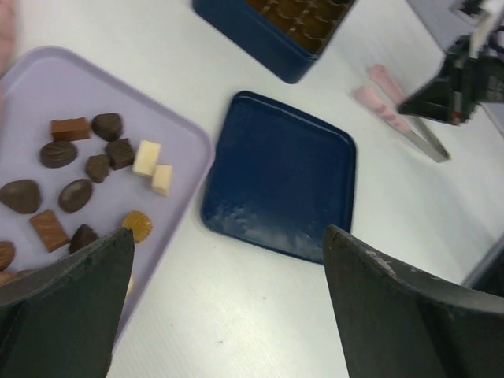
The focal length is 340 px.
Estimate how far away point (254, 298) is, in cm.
36.2
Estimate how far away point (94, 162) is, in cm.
33.1
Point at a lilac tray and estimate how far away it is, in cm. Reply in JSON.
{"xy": [57, 88], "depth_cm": 35.4}
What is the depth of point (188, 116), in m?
0.399
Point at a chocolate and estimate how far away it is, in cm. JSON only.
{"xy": [18, 194], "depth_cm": 29.4}
